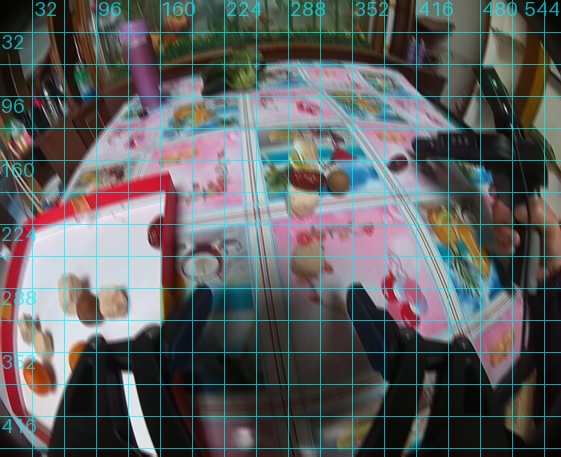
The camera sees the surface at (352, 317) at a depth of 9.9 cm.
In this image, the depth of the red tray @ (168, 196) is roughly 16.4 cm.
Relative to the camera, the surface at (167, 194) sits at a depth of 16.0 cm.
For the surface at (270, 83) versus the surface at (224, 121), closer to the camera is the surface at (224, 121).
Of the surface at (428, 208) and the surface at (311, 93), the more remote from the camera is the surface at (311, 93).
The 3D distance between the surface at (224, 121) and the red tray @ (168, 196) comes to 17.6 cm.
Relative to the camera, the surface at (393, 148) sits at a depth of 24.4 cm.
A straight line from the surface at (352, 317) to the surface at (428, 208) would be 16.3 cm long.
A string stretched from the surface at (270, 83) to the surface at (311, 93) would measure 10.7 cm.
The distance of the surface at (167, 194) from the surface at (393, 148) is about 27.5 cm.
